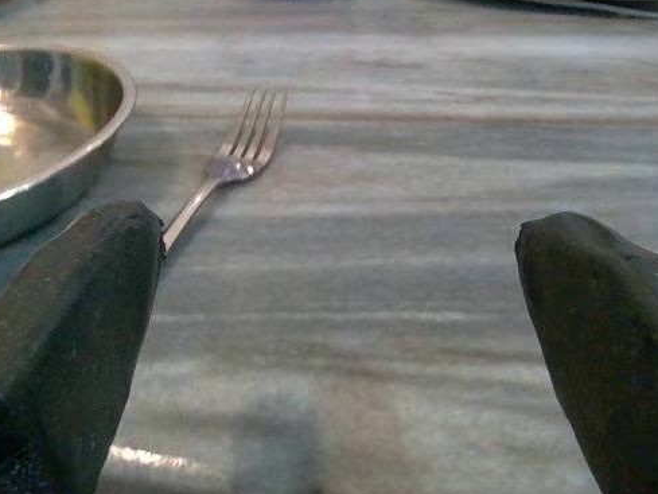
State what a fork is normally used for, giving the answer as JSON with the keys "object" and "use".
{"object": "fork", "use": "picking up and eating food"}
Give me the range from the camera to the fork at (232, 159). (in centimetres) Leave out the unit.
21.7
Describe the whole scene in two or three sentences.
A metal fork lies on a gray, streaked surface that looks like wood or stone, next to a shiny round metal dish that is partly cut off at the left edge. Two dark gripper fingers reach in from the lower left and lower right, with empty surface between their tips.
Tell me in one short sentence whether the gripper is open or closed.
The gripper is open.
